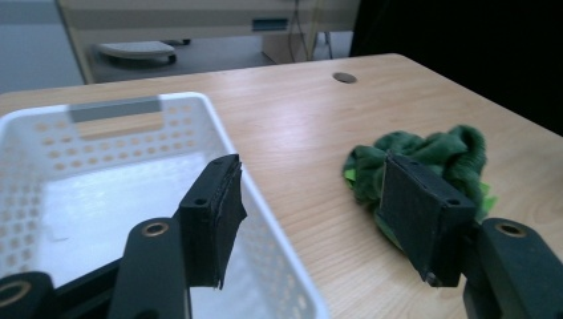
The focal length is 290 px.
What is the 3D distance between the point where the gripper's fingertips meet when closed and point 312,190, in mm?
212

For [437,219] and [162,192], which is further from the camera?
[162,192]

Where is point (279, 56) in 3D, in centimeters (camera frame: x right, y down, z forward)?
(-1.5, -66.1, 184.6)

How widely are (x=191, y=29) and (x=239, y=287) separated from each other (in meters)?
1.246

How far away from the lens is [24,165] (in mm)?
245

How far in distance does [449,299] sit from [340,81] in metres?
0.412

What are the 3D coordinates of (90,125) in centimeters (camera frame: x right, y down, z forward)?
(-18.9, -3.4, 28.3)

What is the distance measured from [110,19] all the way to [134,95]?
2.886 feet

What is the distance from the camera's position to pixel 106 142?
0.939 ft

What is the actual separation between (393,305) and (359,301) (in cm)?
2.9

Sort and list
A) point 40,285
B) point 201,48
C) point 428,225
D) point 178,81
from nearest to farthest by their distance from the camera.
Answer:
1. point 40,285
2. point 428,225
3. point 178,81
4. point 201,48

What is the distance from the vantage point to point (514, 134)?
477mm

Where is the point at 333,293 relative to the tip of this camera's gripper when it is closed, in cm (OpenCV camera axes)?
(3.3, 10.1, 12.1)

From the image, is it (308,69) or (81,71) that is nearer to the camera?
(308,69)

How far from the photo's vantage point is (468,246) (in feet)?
0.226

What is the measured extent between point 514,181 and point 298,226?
1.027 feet

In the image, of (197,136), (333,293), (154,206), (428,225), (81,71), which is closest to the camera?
(428,225)

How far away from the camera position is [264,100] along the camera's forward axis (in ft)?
1.512

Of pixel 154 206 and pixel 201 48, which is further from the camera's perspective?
pixel 201 48

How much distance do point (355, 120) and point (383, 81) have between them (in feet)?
0.604

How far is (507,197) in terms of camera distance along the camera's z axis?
0.354 meters

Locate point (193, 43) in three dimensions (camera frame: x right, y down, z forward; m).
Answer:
(-0.625, -0.822, 2.027)

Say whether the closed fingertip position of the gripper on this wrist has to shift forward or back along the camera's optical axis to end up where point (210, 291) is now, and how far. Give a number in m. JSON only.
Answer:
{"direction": "forward", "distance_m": 0.109}

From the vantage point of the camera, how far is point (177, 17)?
1.169m

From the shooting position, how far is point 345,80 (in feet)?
1.836

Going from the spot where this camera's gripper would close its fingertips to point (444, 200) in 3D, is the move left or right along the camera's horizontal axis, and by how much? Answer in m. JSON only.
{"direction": "right", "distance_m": 0.031}

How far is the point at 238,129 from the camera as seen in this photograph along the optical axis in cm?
39.2
